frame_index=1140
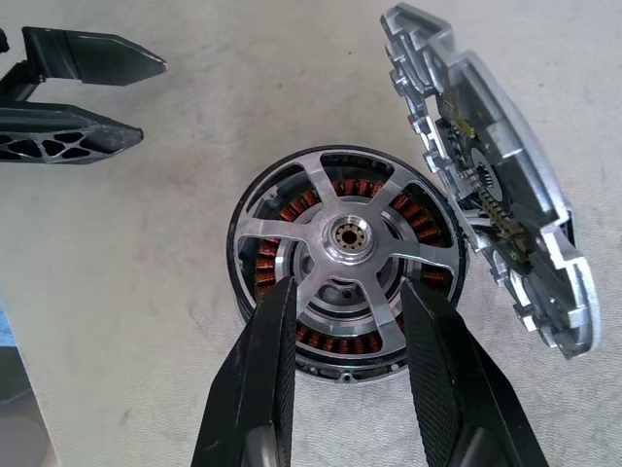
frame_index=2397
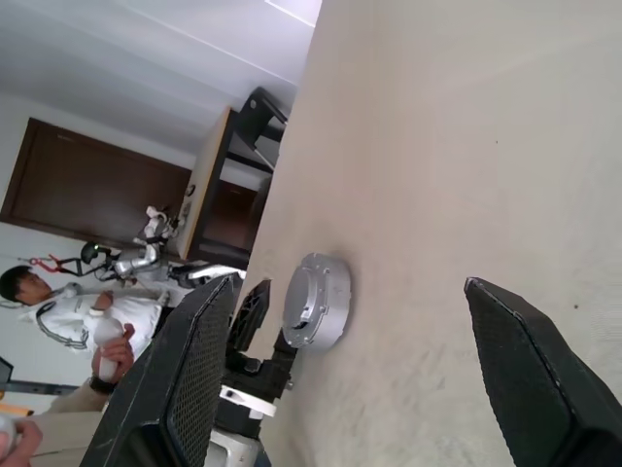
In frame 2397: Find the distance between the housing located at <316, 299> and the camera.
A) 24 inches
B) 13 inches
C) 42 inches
B
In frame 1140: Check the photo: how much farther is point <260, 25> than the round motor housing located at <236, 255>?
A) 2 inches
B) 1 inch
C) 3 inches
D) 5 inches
D
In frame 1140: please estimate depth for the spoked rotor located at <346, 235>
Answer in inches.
5 inches
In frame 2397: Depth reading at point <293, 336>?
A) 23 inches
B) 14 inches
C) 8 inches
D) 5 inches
B
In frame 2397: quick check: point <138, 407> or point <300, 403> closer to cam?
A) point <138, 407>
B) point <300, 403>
A
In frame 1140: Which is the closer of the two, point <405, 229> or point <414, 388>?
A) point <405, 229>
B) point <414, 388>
B
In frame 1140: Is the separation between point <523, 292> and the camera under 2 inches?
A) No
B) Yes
A
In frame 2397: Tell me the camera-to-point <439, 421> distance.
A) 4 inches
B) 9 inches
B
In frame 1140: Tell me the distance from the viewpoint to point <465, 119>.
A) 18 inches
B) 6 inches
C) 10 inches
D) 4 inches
D
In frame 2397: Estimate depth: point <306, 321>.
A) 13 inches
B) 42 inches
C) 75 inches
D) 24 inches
A
